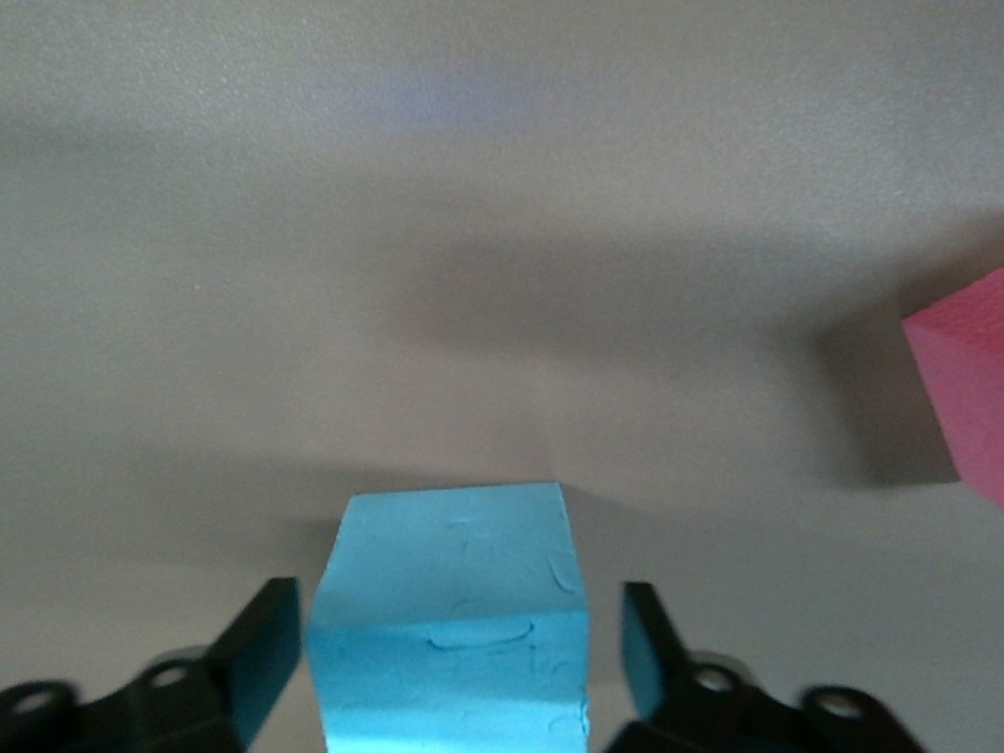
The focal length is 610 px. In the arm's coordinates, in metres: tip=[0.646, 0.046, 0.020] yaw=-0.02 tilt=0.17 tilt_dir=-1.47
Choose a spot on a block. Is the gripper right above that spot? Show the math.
Block: pixel (451, 620)
Going straight down, the gripper lands at: (465, 599)
Gap right in the image: about -0.002 m
Gap up in the image: about 0.019 m, ignoring height (the point only appears below the landing spot because of the viewpoint)
Image right, in the arm's axes = (cos(yaw), sin(yaw)) = (cos(-0.02), sin(-0.02)) = (1.000, -0.020)
Image up, in the arm's axes = (-sin(yaw), cos(yaw)) = (0.020, 1.000)
Move = gap right * image right + gap up * image up = -0.002 * (1.000, -0.020) + 0.019 * (0.020, 1.000) = (-0.002, 0.019) m
Target = tip + move = (0.646, 0.046) + (-0.002, 0.019) = (0.644, 0.065) m
Length of the move = sqrt((-0.002)^2 + 0.019^2) = 0.019 m
Lined up (within 0.02 m)? 0.019 < 0.02, so yes
